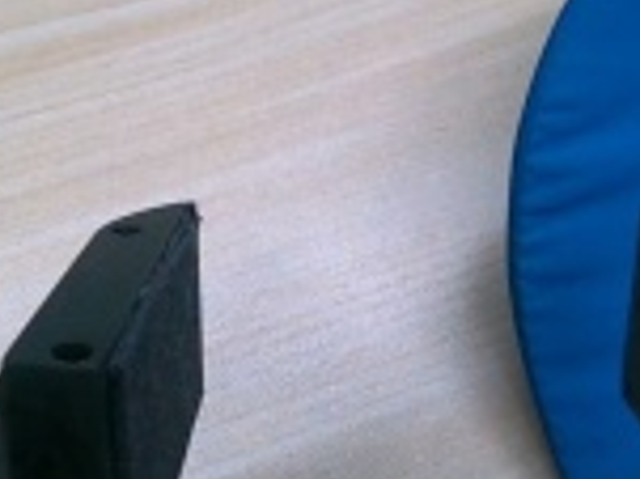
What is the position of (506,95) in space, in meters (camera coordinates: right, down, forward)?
(0.034, -0.026, 0.165)

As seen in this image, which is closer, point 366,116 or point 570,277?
point 570,277

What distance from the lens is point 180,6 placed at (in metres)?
0.173

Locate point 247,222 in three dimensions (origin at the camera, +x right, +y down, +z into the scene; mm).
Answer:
(-11, -3, 148)

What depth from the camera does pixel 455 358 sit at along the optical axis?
0.136m

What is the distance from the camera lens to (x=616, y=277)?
0.432 feet

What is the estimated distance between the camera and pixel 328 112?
0.161m

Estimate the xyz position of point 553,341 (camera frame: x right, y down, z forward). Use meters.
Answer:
(0.033, 0.015, 0.130)

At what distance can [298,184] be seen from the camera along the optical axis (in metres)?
0.152

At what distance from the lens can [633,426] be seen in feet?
0.397

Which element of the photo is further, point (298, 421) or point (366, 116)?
point (366, 116)

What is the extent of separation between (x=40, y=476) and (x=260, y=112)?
9.5 cm

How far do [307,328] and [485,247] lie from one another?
0.032 meters

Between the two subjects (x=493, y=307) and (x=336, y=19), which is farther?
(x=336, y=19)

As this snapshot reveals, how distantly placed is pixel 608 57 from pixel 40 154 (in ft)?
0.300

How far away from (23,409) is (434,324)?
7.7 centimetres

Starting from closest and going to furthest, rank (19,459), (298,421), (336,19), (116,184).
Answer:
1. (19,459)
2. (298,421)
3. (116,184)
4. (336,19)

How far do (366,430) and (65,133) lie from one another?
0.234ft

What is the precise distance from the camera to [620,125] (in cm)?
13.5

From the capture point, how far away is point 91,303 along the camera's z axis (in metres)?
0.084

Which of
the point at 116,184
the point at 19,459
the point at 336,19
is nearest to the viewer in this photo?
the point at 19,459

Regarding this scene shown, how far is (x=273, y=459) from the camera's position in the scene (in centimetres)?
12.7

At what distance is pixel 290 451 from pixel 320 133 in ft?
0.186
